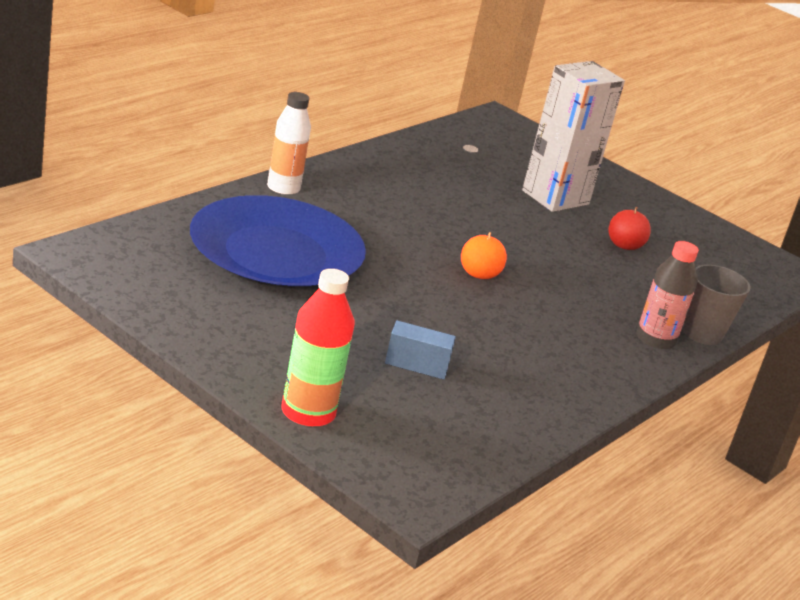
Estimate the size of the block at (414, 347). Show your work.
Real size ≈ 7.3 cm
Endpoints: (390, 341), (450, 357)
Apparent size = sqrt((450 - 390)^2 + (357 - 341)^2) = 62 px
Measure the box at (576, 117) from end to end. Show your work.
Real size ≈ 22.7 cm
Endpoints: (550, 210), (593, 61)
Apparent size = sqrt((593 - 550)^2 + (210 - 61)^2) = 155 px
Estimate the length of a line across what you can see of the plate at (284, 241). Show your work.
Real size ≈ 23.0 cm
Endpoints: (190, 224), (364, 256)
Apparent size = sqrt((364 - 190)^2 + (256 - 224)^2) = 177 px
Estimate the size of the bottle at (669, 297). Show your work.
Real size ≈ 14.4 cm
Endpoints: (653, 346), (688, 243)
Apparent size = sqrt((688 - 653)^2 + (346 - 243)^2) = 109 px
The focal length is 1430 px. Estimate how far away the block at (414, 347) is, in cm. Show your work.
Distance from the camera = focal length * real size / apparent size = 1430 * 7.3 / 62 = 168.4 cm
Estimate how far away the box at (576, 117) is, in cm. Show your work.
Distance from the camera = focal length * real size / apparent size = 1430 * 22.7 / 155 = 209.4 cm
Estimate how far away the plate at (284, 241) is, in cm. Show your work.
Distance from the camera = focal length * real size / apparent size = 1430 * 23.0 / 177 = 185.8 cm
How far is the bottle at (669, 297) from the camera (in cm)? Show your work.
Distance from the camera = focal length * real size / apparent size = 1430 * 14.4 / 109 = 188.9 cm
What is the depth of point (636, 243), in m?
2.049
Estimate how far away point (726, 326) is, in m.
1.875
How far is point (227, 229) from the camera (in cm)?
189.4
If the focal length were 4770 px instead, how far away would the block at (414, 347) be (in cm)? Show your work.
Distance from the camera = focal length * real size / apparent size = 4770 * 7.3 / 62 = 561.6 cm
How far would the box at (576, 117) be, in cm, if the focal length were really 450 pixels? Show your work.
Distance from the camera = focal length * real size / apparent size = 450 * 22.7 / 155 = 65.9 cm
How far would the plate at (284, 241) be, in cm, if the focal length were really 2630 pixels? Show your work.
Distance from the camera = focal length * real size / apparent size = 2630 * 23.0 / 177 = 341.8 cm
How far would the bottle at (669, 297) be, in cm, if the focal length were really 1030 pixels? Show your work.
Distance from the camera = focal length * real size / apparent size = 1030 * 14.4 / 109 = 136.1 cm
